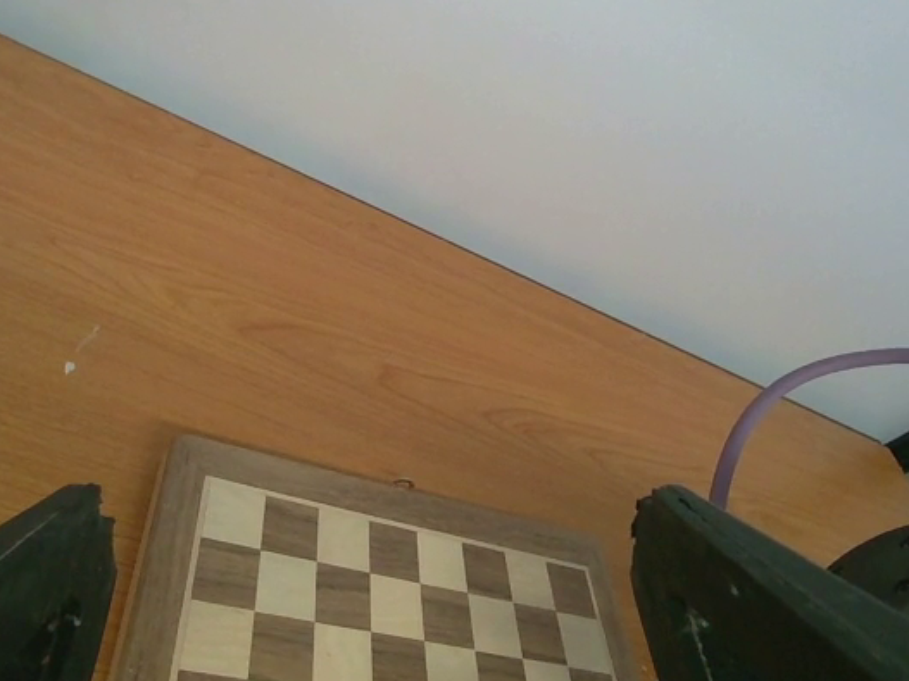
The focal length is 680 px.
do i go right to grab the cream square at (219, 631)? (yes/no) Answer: no
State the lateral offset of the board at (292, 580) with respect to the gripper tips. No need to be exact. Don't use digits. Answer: four centimetres to the left
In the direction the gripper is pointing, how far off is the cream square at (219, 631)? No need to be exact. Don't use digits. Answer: thirteen centimetres
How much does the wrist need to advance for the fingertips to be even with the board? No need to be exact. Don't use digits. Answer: seventeen centimetres
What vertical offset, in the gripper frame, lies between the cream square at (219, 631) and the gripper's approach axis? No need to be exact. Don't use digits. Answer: nineteen centimetres down
